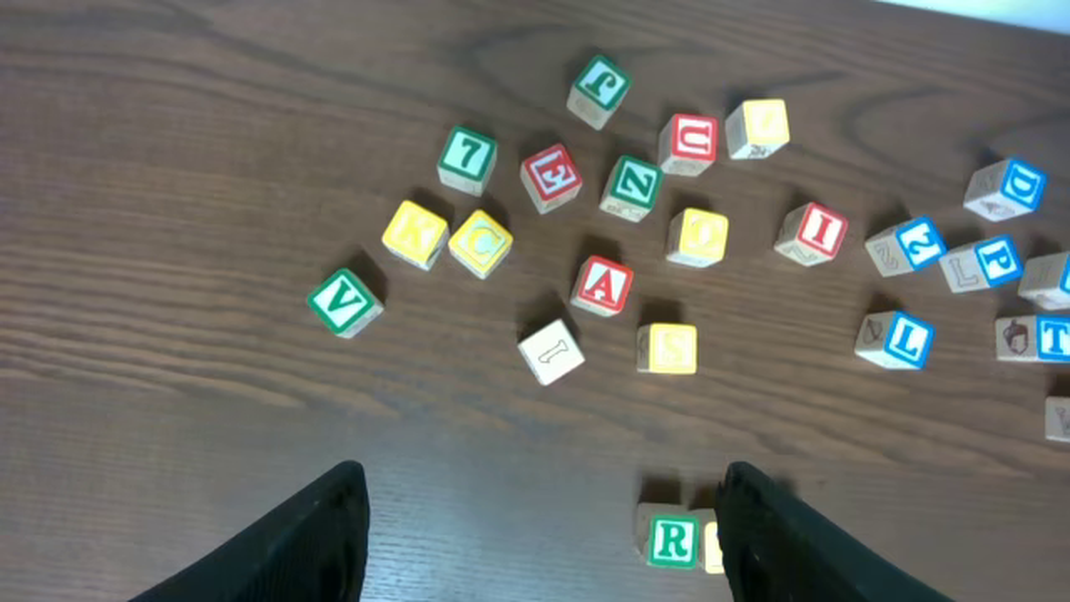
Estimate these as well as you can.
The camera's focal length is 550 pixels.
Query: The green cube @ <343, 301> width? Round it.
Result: 3 centimeters
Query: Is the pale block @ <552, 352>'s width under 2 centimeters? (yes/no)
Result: no
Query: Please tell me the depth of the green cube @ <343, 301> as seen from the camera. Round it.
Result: 32 centimeters
